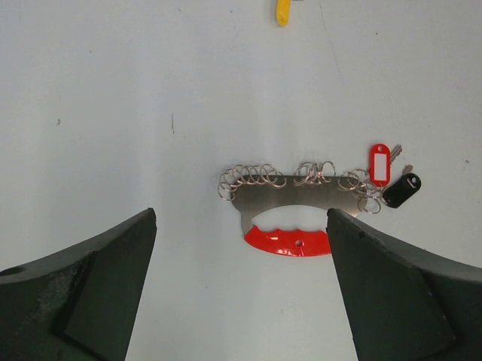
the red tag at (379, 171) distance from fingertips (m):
0.235
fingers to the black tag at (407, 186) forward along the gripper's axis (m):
0.120
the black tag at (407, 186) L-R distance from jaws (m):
0.183 right
